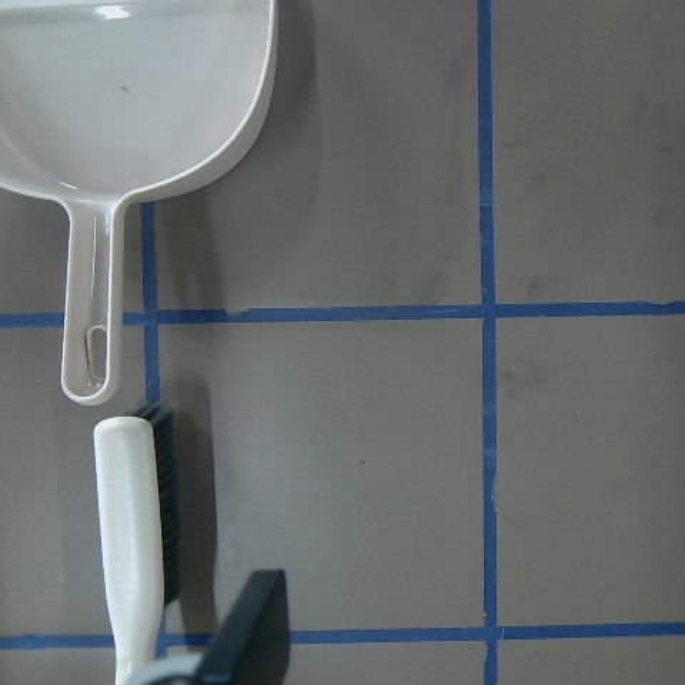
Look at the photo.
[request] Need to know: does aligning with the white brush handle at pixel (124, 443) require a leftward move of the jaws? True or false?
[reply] true
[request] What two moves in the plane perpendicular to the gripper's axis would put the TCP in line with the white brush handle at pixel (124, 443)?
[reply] 22 centimetres left, 3 centimetres down
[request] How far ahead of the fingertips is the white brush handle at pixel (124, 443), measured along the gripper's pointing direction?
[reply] 27 centimetres
